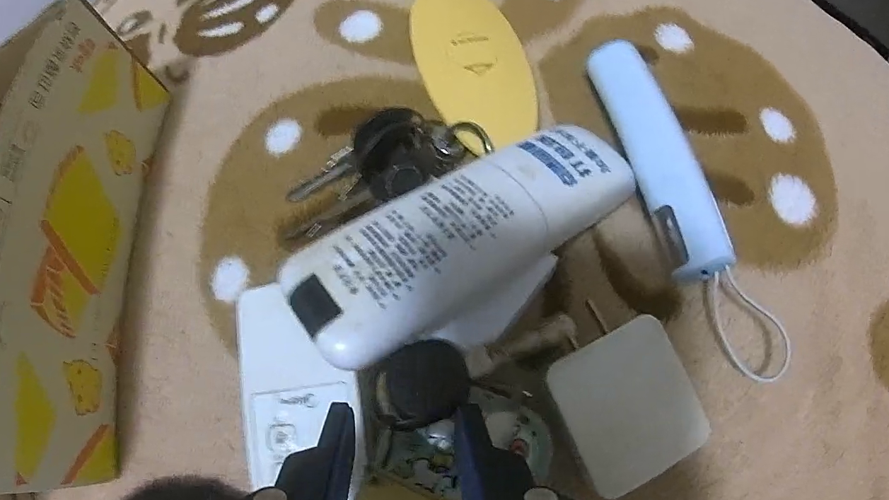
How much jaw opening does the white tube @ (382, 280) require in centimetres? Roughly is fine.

roughly 4 centimetres

